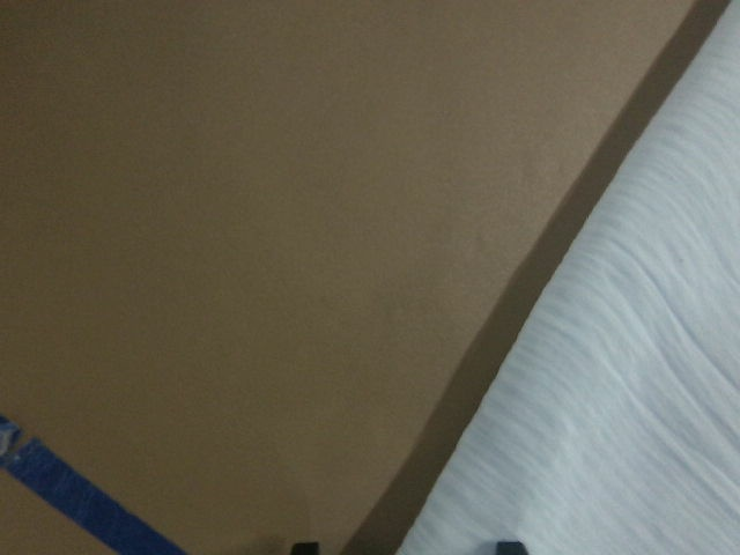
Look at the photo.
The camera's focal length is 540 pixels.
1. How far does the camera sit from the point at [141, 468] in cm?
Approx. 14.3 cm.
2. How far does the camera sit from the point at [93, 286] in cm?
Approx. 14.1 cm.
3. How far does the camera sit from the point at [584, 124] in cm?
Approx. 18.7 cm.
